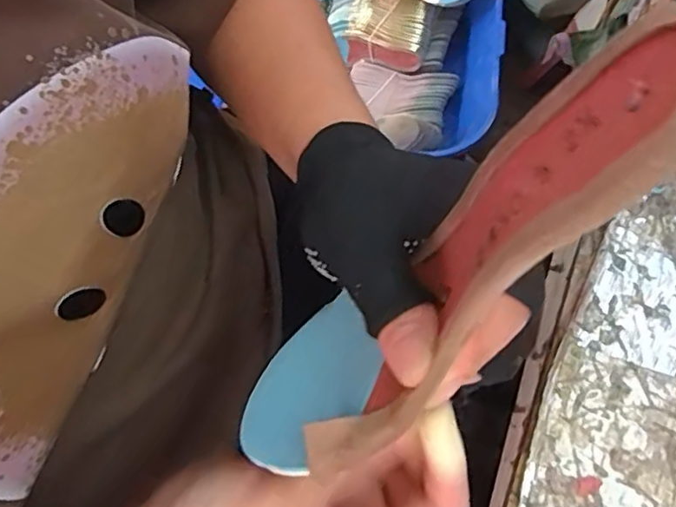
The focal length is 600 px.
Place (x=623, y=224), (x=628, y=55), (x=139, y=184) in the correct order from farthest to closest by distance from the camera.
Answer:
(x=623, y=224)
(x=139, y=184)
(x=628, y=55)

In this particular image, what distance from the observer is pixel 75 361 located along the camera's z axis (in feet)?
0.915

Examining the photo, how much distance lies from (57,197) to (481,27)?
1.036 m

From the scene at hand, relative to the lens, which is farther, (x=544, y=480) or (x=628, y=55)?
(x=544, y=480)

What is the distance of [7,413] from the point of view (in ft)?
0.841

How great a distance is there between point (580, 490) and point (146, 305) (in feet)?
0.824

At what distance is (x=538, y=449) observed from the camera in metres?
0.280

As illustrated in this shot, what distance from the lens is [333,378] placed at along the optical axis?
0.719ft

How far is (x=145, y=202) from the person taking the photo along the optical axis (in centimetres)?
27.6

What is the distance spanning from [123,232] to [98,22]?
0.290ft

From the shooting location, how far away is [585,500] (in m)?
0.271

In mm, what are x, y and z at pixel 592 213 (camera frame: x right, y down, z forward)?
(51, -8, 118)

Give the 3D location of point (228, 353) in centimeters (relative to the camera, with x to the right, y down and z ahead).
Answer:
(-6.7, 6.0, 39.7)

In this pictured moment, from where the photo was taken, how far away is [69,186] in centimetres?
24.3

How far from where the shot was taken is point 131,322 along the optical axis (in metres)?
0.368

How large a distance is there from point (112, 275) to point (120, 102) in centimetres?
7.6

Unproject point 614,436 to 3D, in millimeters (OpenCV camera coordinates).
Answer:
(126, 81, 278)

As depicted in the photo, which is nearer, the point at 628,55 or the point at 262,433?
the point at 628,55

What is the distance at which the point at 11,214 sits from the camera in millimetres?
232

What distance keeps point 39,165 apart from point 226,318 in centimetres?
18.9

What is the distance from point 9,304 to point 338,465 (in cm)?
13.6

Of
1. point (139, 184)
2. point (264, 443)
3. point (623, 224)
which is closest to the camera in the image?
point (264, 443)
